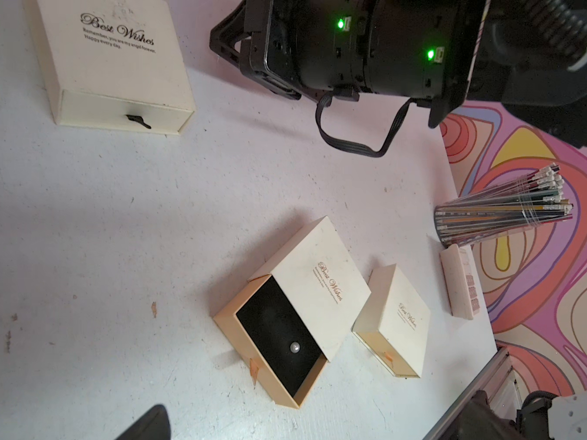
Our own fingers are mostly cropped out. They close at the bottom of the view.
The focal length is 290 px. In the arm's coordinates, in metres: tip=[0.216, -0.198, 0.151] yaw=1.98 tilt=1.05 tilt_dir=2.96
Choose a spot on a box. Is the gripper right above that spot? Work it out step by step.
Box: pixel (108, 46)
Going straight down, the gripper lands at: (163, 395)
Gap right in the picture ≈ -0.074 m
Gap up in the picture ≈ 0.188 m
Picture right, in the arm's axes = (cos(yaw), sin(yaw)) = (cos(1.98), sin(1.98)) = (-0.398, 0.917)
Picture up, in the arm's axes = (-sin(yaw), cos(yaw)) = (-0.917, -0.398)
Move = gap right × picture right + gap up × picture up = -0.074 × (-0.398, 0.917) + 0.188 × (-0.917, -0.398) = (-0.143, -0.143) m
Target = tip + move = (0.216, -0.198) + (-0.143, -0.143) = (0.073, -0.341) m
Distance to move = √((-0.143)² + (-0.143)²) = 0.202 m
Lined up (within 0.02 m)? 0.202 ≥ 0.02, so no
